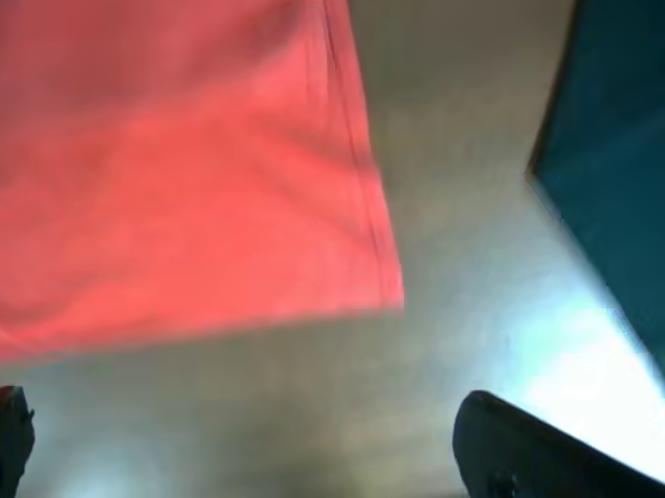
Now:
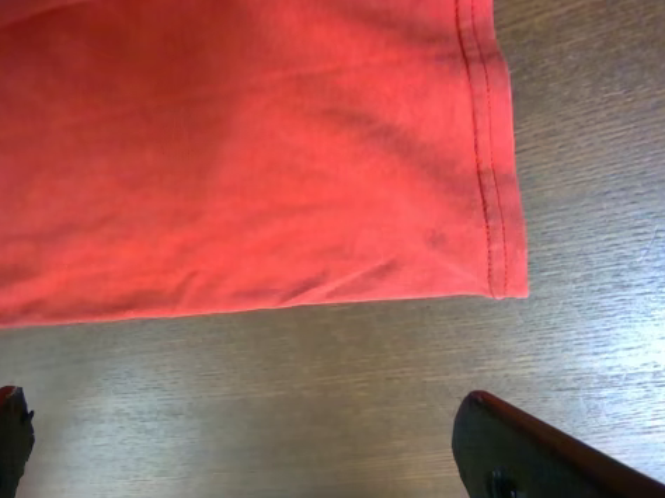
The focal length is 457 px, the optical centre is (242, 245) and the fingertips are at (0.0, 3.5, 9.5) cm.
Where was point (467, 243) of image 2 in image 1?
[367, 271]
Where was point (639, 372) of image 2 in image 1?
[474, 348]
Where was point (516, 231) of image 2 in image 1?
[394, 263]
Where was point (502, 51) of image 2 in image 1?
[375, 159]
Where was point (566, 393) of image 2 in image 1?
[437, 370]
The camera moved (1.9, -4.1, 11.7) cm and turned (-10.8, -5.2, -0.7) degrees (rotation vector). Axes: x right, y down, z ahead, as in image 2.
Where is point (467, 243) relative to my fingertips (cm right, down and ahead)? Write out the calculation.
Match in image 1: (367, 271)
Lens distortion: small
With the camera's turn undone = (367, 271) rotated by (10.8, 5.2, 0.7) degrees = (414, 186)
Shift in y = 186 − 243 = -57 px
Pixels from centre = 186 − 245 = -59 px
Depth = (focal length × move down − pixels from centre × move ahead) ÷ shift = (457 × (-4.1) − (-59) × 11.7) ÷ (-57) = (-1873.7 − (-690.3)) ÷ (-57) = -1183.4 ÷ (-57) = 20.8 cm
Right of the camera = (x − centre x) × depth ÷ focal length = (467 − 242) × 20.8 ÷ 457 = 10.2 cm
Down from the camera = (y − centre y) × depth ÷ focal length = (243 − 245) × 20.8 ÷ 457 = -0.1 cm
From the fingertips = (right, down, depth) − fingertips = (10.2, -0.1, 20.8) − (0.0, 3.5, 9.5) = (10.2, -3.6, 11.3) cm
Would the fingertips close on that exact spot? no
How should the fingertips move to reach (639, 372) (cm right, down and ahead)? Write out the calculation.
Match in image 1: (474, 348)
Lens distortion: small
With the camera's turn undone = (474, 348) rotated by (10.8, 5.2, 0.7) degrees = (521, 266)
Shift in x = 521 − 639 = -118 px
Pixels from centre = 521 − 242 = 279 px
Depth = (focal length × move right − pixels from centre × move ahead) ÷ shift = (457 × 1.9 − 279 × 11.7) ÷ (-118) = (868.3 − 3264.3) ÷ (-118) = -2396 ÷ (-118) = 20.3 cm
Right of the camera ≈ 17.8 cm
Down from the camera ≈ 5.7 cm
From the fingertips = (right, down, depth) − fingertips = (17.8, 5.7, 20.3) − (0.0, 3.5, 9.5) = (17.8, 2.2, 10.8) cm
Would the fingertips close on that exact spot? no
